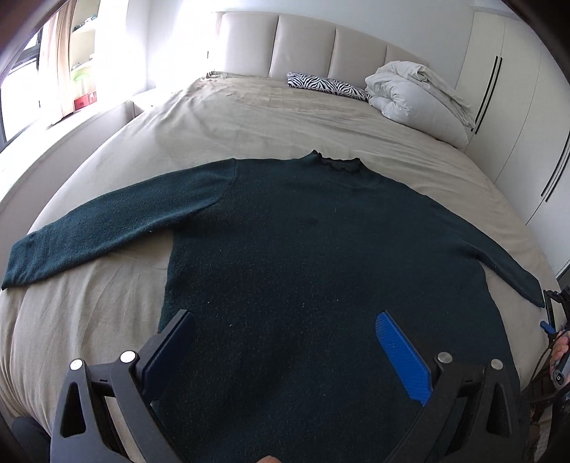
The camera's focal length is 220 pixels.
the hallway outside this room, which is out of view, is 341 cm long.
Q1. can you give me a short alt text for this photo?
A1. a dark long-sleeved top spread out flat on a bed with robot grippers in front of it.

Q2. Depth of the dark green sweater seen at <321, 256> from the viewer in millimeters?
A2. 258 millimetres

Q3. Let me know the depth of the zebra pillow seen at <326, 86>. Measure in millimeters.
A3. 1191 millimetres

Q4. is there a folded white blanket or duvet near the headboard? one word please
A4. yes

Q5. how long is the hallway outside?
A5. the hallway outside is 341 cm long.

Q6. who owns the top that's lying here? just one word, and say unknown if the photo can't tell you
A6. unknown

